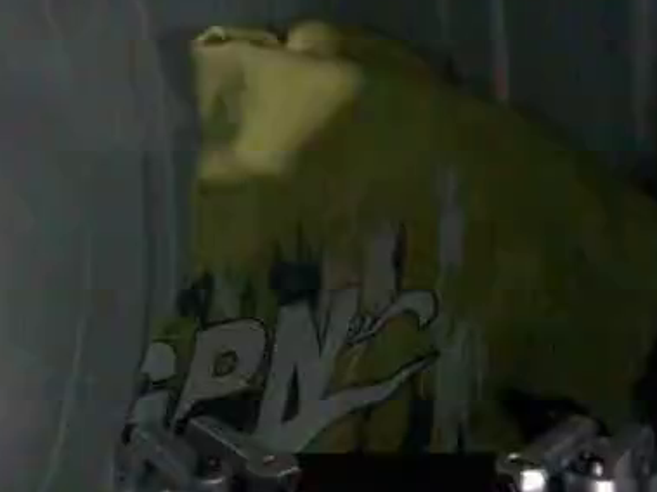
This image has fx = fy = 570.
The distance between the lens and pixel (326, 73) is 201 millimeters.
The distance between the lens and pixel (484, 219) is 204 millimeters.
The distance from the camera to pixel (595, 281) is 200 millimeters.
